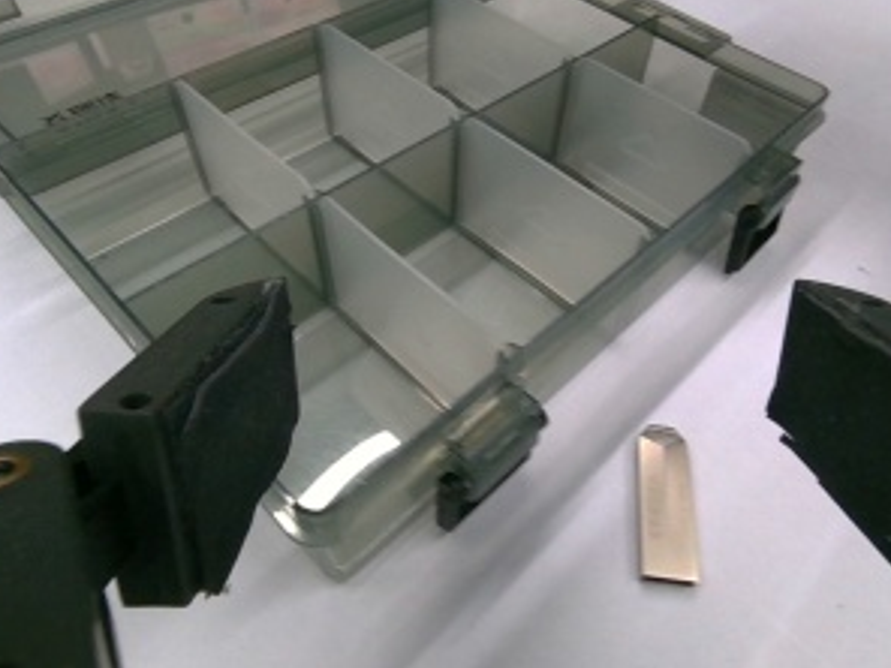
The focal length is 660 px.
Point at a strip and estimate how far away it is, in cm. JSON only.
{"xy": [669, 507], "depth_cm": 15.4}
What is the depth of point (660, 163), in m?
0.197
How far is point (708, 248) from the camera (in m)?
0.201
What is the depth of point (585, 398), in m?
0.175
